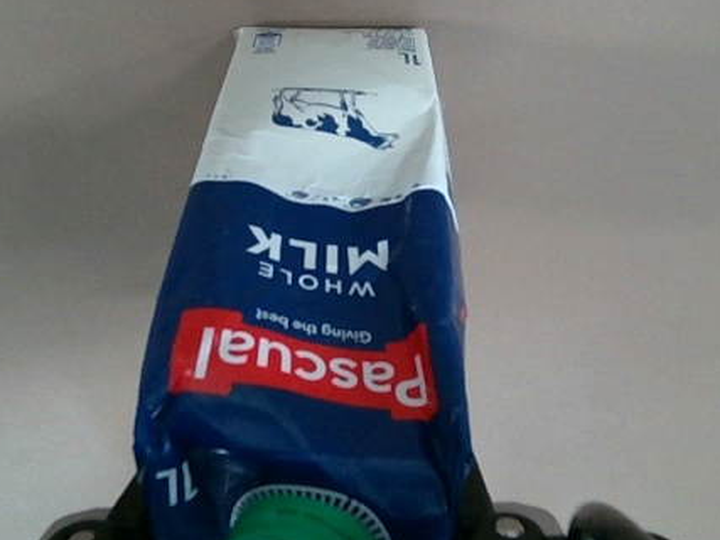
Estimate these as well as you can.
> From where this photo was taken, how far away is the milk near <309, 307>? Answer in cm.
13.8 cm.
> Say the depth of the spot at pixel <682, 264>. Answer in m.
Roughly 0.338 m from the viewpoint.
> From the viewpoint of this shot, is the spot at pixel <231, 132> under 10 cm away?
No.
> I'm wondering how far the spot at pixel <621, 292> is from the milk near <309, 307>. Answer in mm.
Straight line: 259 mm.
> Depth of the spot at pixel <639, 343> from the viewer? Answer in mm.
Somewhere near 373 mm.
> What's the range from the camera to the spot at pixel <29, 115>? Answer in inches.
10.9 in.
